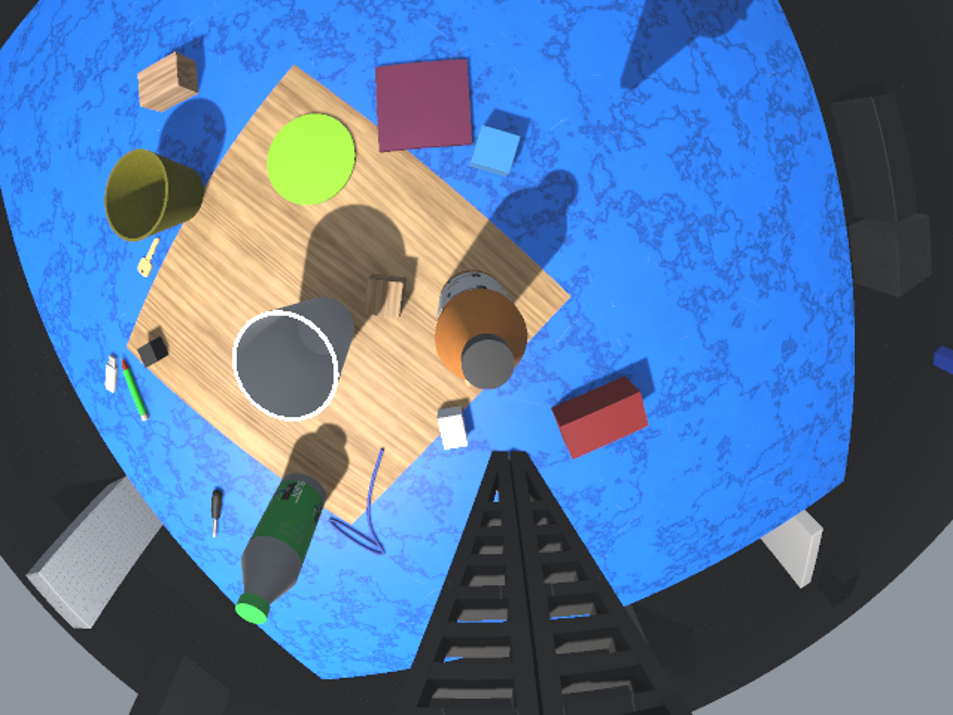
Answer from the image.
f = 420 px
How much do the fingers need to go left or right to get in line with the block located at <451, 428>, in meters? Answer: The off-center distance of the block located at <451, 428> from the gripper centerline is 0.034 m left.
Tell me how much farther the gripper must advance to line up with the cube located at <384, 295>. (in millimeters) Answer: The approach depth from the fingertips to the cube located at <384, 295> is about 246 mm.
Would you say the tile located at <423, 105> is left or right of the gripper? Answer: Relative to the end effector, the tile located at <423, 105> falls on the left.
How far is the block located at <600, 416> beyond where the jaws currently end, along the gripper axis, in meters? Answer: Ignoring sideways offset, the block located at <600, 416> is ahead of the fingertips along the tool axis by 0.244 m.
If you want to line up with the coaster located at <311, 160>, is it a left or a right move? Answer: Relative to the end effector, the coaster located at <311, 160> falls on the left.
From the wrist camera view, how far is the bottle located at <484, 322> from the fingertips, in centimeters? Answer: The Euclidean distance from the gripper fingertips to the bottle located at <484, 322> is 13.9 cm.
